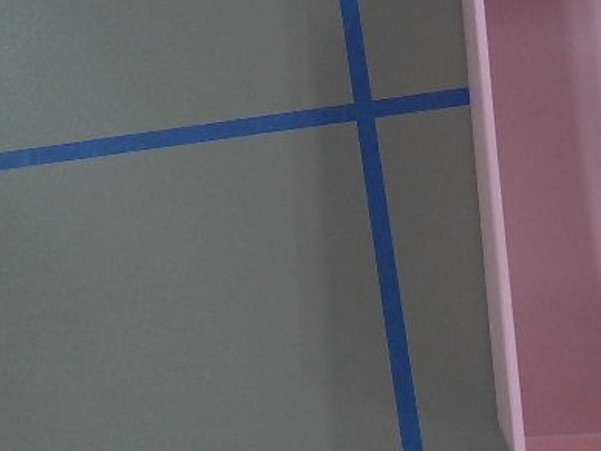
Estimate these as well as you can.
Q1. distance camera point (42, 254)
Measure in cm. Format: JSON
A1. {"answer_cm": 39.2}

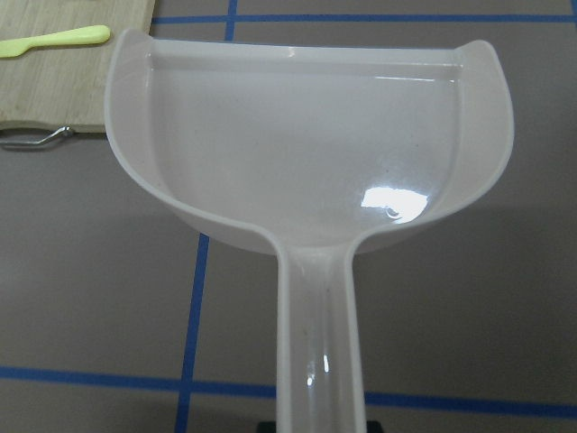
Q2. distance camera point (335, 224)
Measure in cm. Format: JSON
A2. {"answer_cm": 22.6}

